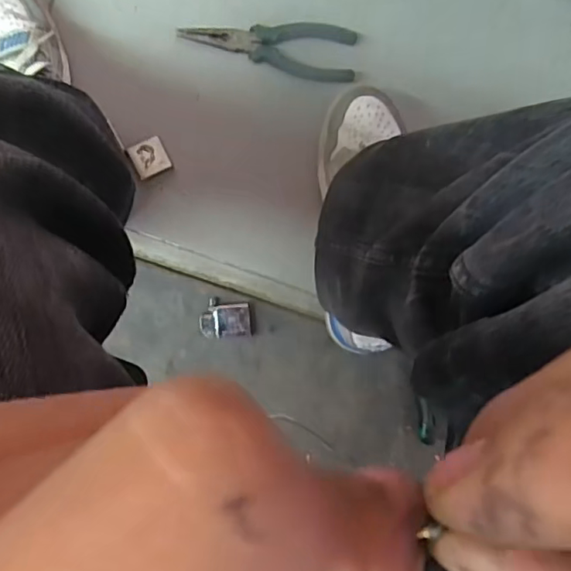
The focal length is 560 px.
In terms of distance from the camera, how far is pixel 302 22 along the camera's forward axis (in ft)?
2.041

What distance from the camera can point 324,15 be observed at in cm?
65.0

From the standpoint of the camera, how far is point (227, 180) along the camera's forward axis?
63.1 centimetres

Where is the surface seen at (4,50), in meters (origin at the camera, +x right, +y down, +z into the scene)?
(-0.259, -0.217, 0.516)

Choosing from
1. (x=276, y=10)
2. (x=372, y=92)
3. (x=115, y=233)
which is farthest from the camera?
(x=276, y=10)

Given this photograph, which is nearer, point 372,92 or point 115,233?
point 115,233

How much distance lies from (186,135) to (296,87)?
0.438ft

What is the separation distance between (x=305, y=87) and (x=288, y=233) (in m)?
0.164

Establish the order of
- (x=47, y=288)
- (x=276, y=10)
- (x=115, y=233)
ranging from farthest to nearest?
(x=276, y=10)
(x=115, y=233)
(x=47, y=288)

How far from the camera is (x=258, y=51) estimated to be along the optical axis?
2.028 feet

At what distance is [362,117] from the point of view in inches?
22.78

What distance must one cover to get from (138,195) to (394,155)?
0.318 metres

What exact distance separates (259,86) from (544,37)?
0.350m

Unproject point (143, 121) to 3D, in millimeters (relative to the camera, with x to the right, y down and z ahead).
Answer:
(-153, -176, 602)

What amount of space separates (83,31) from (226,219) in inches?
9.94

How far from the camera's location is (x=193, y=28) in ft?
1.986

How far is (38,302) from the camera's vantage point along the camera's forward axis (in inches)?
4.86

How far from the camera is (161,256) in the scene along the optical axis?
1.998 feet

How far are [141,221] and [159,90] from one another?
0.144 metres

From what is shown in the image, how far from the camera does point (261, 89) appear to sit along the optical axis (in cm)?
62.1

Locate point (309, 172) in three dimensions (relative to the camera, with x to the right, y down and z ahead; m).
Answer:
(0.027, -0.130, 0.642)

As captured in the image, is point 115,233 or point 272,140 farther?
point 272,140
